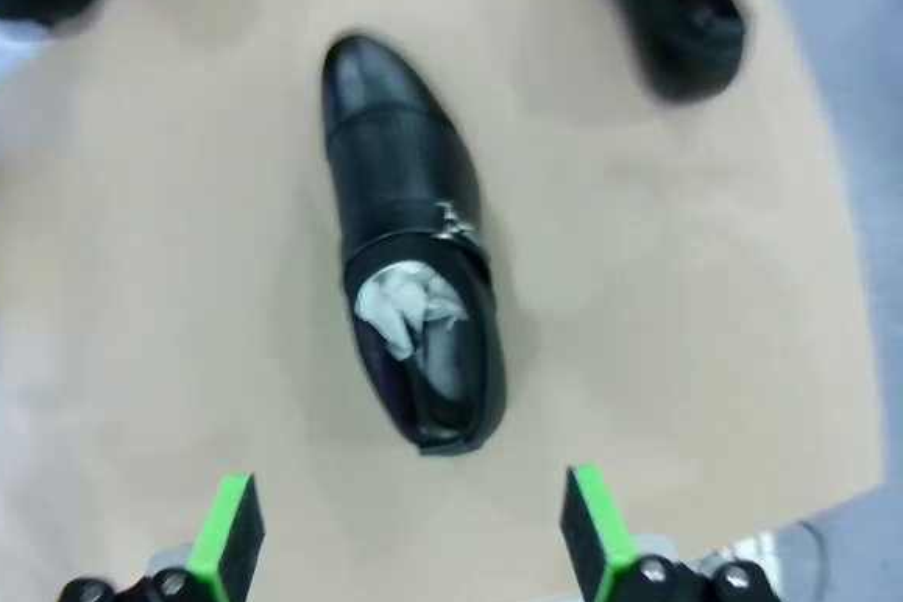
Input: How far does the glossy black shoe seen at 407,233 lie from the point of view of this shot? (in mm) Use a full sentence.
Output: The distance between the lens and the glossy black shoe seen at 407,233 is 288 mm.
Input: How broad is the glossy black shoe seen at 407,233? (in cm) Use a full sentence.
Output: The glossy black shoe seen at 407,233 is roughly 7.5 cm across.
